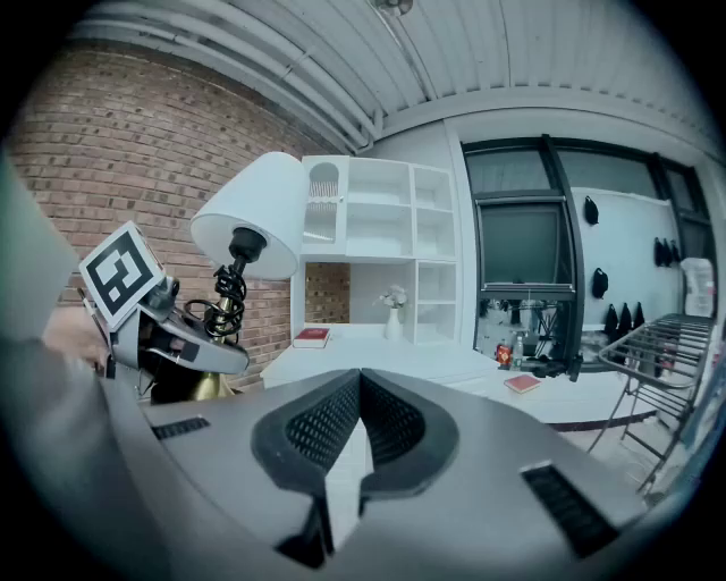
In this image, the depth of the spot at pixel column 441, row 336 is roughly 1.057 metres.
The distance from the camera to the spot at pixel column 327, row 211 comes out to 0.943 metres.
The depth of the spot at pixel column 379, row 199 is 1.171 metres.
The distance between the lens and the spot at pixel column 381, row 342 is 1.004 metres.
The spot at pixel column 484, row 381 lies at roughly 0.619 metres from the camera.
Along the camera's viewing axis, the spot at pixel column 318, row 133 is 1.255 metres out.
From the lens, the spot at pixel column 270, row 267 is about 0.251 metres away.
